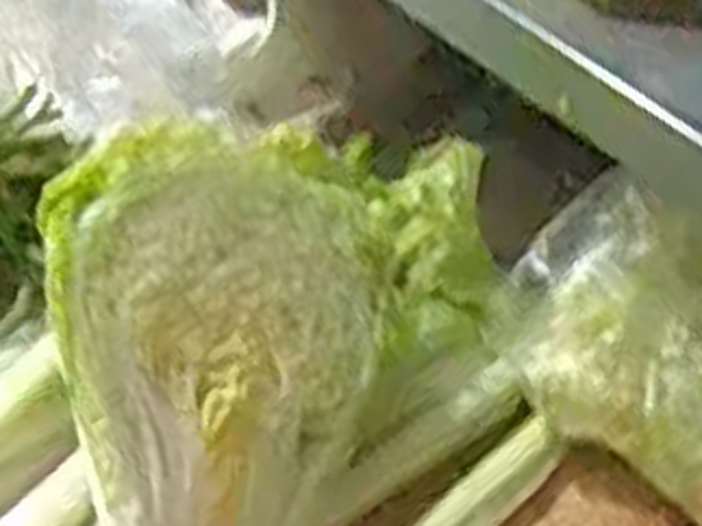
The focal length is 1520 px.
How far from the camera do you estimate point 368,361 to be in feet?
2.466

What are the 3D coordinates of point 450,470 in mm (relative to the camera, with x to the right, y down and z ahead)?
(54, 112, 811)

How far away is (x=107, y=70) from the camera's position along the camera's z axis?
3.349 feet

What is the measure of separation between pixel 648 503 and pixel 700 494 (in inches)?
1.08

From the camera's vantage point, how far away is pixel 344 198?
2.596 feet

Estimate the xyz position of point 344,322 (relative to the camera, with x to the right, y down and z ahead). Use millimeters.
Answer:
(-3, 30, 756)

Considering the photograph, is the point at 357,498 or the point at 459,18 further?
the point at 459,18

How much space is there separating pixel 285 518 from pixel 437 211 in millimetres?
220

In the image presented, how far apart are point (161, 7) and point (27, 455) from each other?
0.440 metres

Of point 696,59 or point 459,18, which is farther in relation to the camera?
point 459,18

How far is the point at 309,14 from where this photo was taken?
1.101m

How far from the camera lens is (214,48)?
42.33 inches

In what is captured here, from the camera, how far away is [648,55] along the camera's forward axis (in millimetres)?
749

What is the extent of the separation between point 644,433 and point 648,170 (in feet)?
0.450

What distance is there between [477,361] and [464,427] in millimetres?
37

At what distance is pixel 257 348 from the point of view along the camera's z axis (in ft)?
2.355

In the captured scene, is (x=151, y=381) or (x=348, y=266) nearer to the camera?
(x=151, y=381)

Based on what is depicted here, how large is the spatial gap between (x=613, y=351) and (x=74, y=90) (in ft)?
1.409

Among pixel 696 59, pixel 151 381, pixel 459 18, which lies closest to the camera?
pixel 151 381

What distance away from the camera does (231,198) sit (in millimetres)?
737

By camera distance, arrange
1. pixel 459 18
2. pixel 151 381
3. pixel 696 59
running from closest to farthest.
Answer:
pixel 151 381 → pixel 696 59 → pixel 459 18

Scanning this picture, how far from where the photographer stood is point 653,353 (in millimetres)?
781

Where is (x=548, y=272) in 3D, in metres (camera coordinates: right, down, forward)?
(0.106, 0.005, 0.811)
